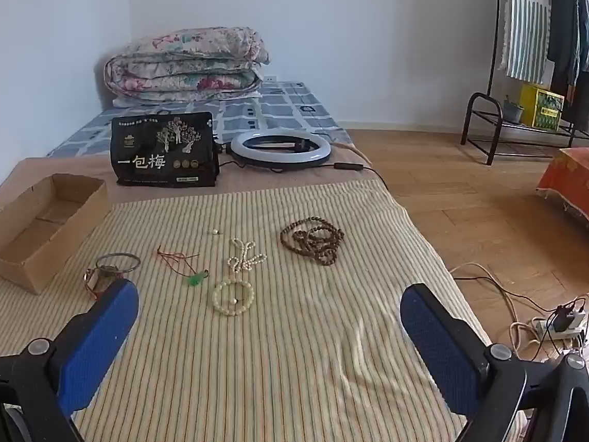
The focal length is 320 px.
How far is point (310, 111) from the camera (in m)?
1.246
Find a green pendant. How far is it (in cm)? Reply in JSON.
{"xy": [196, 279], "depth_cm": 42.5}
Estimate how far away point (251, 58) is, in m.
1.271
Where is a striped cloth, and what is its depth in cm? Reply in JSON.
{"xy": [264, 346], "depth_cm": 33.2}
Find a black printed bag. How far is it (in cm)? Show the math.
Pixel: (166, 150)
Opposite edges: (162, 113), (165, 187)
Size in pixels = √((165 − 162)² + (187 − 113)²) = 74 px
Actual size ≈ 15.6 cm
Depth = focal length × actual size / size in pixels = 320 × 15.6 / 74 = 67.5 cm
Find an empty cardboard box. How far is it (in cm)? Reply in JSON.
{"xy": [42, 230], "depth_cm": 49.4}
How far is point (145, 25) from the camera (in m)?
1.584
